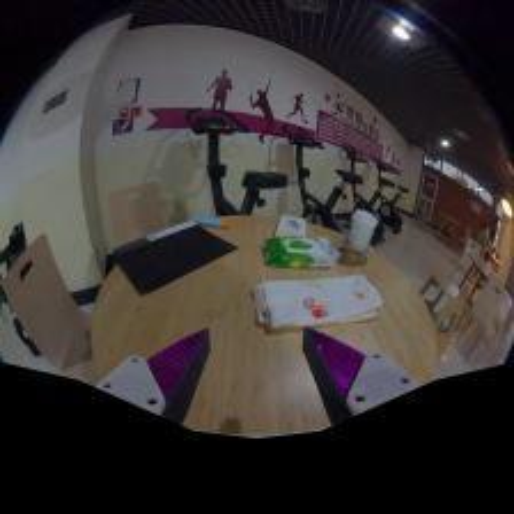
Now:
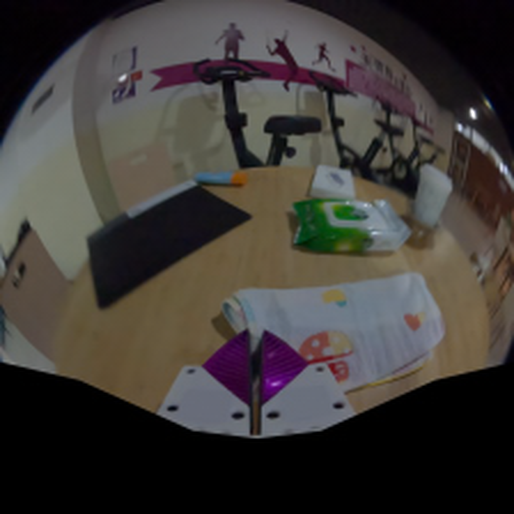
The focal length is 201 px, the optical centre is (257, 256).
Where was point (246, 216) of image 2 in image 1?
[234, 247]
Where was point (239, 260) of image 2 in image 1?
[233, 270]
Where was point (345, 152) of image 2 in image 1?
[308, 200]
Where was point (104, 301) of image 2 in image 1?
[143, 291]
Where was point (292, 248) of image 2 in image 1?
[264, 265]
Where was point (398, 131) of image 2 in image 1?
[356, 180]
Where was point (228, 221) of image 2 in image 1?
[223, 249]
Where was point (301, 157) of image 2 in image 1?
[270, 206]
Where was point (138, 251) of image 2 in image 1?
[164, 262]
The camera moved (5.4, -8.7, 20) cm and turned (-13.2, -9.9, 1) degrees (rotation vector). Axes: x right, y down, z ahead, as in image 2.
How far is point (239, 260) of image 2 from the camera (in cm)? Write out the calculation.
Same point in image 1: (233, 270)
Lens distortion: small
Corrected for the turn = (233, 270) rotated by (13.2, 9.9, -1) degrees = (268, 223)
Shift in y = 223 - 260 = -37 px
Pixels from centre = 223 - 256 = -33 px
Depth = (focal length × move down - pixels from centre × move ahead) / shift = (201 × (-8.7) - (-33) × 20) / (-37) = (-1748.7 - (-660)) / (-37) = -1088.7 / (-37) = 29.4 cm
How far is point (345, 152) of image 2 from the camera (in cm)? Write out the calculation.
Same point in image 1: (308, 200)
Lens distortion: too large to triangulate
Depth ≈ 172.8 cm
